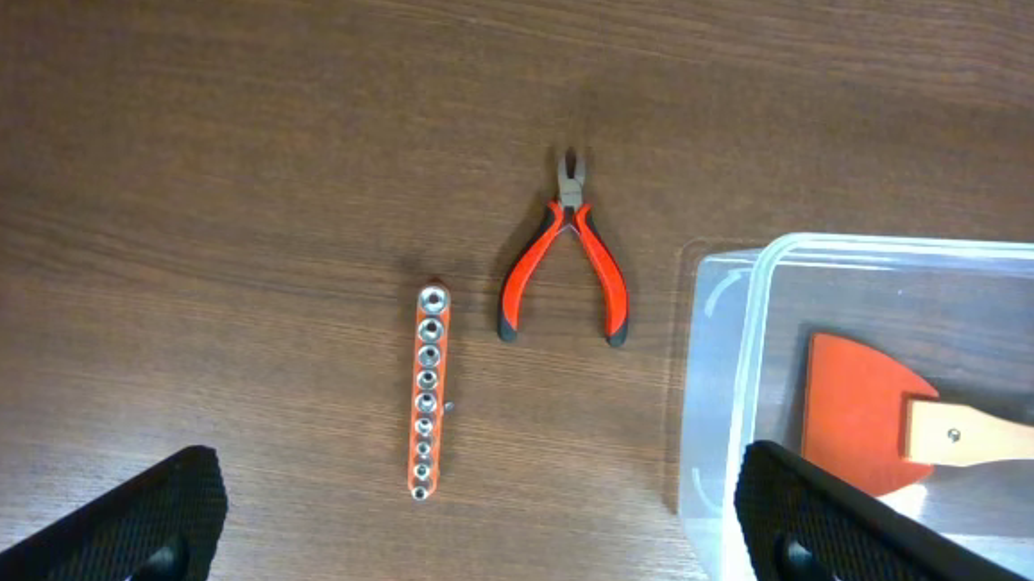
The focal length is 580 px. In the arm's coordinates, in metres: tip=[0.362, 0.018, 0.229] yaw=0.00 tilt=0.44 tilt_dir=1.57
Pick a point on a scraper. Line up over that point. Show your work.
Scraper: pixel (882, 431)
Where the gripper would land: (481, 320)
Error right in the image ≈ 0.229 m
Error up in the image ≈ -0.060 m
Image right, in the arm's axes = (cos(yaw), sin(yaw)) = (cos(0.00), sin(0.00)) = (1.000, 0.000)
Image up, in the arm's axes = (-sin(yaw), cos(yaw)) = (0.000, 1.000)
Move = error right × image right + error up × image up = 0.229 × (1.000, 0.000) + (-0.060) × (0.000, 1.000) = (0.229, -0.060) m
Target = tip + move = (0.362, 0.018) + (0.229, -0.060) = (0.591, -0.042) m
Length of the move = √(0.229² + (-0.060)²) = 0.237 m
Lined up before the move (within 0.02 m)? 0.237 ≥ 0.02, so no
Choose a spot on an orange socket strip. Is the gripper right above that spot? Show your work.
Orange socket strip: pixel (433, 304)
Where the gripper would land: (481, 320)
Error right in the image ≈ -0.026 m
Error up in the image ≈ 0.010 m
Image right, in the arm's axes = (cos(yaw), sin(yaw)) = (cos(0.00), sin(0.00)) = (1.000, 0.000)
Image up, in the arm's axes = (-sin(yaw), cos(yaw)) = (0.000, 1.000)
Move = error right × image right + error up × image up = -0.026 × (1.000, 0.000) + 0.010 × (0.000, 1.000) = (-0.026, 0.010) m
Target = tip + move = (0.362, 0.018) + (-0.026, 0.010) = (0.336, 0.028) m
Length of the move = √((-0.026)² + 0.010²) = 0.028 m
Lined up (within 0.02 m)? 0.028 ≥ 0.02, so no
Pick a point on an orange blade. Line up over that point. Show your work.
Orange blade: pixel (863, 387)
Where the gripper would land: (481, 320)
Error right in the image ≈ 0.219 m
Error up in the image ≈ -0.035 m
Image right, in the arm's axes = (cos(yaw), sin(yaw)) = (cos(0.00), sin(0.00)) = (1.000, 0.000)
Image up, in the arm's axes = (-sin(yaw), cos(yaw)) = (0.000, 1.000)
Move = error right × image right + error up × image up = 0.219 × (1.000, 0.000) + (-0.035) × (0.000, 1.000) = (0.219, -0.035) m
Target = tip + move = (0.362, 0.018) + (0.219, -0.035) = (0.581, -0.017) m
Length of the move = √(0.219² + (-0.035)²) = 0.222 m
Lined up before the move (within 0.02 m)? 0.222 ≥ 0.02, so no
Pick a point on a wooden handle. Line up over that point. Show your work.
Wooden handle: pixel (957, 437)
Where the gripper would land: (481, 320)
Error right in the image ≈ 0.269 m
Error up in the image ≈ -0.061 m
Image right, in the arm's axes = (cos(yaw), sin(yaw)) = (cos(0.00), sin(0.00)) = (1.000, 0.000)
Image up, in the arm's axes = (-sin(yaw), cos(yaw)) = (0.000, 1.000)
Move = error right × image right + error up × image up = 0.269 × (1.000, 0.000) + (-0.061) × (0.000, 1.000) = (0.269, -0.061) m
Target = tip + move = (0.362, 0.018) + (0.269, -0.061) = (0.631, -0.043) m
Length of the move = √(0.269² + (-0.061)²) = 0.276 m
Lined up before the move (within 0.02 m)? 0.276 ≥ 0.02, so no
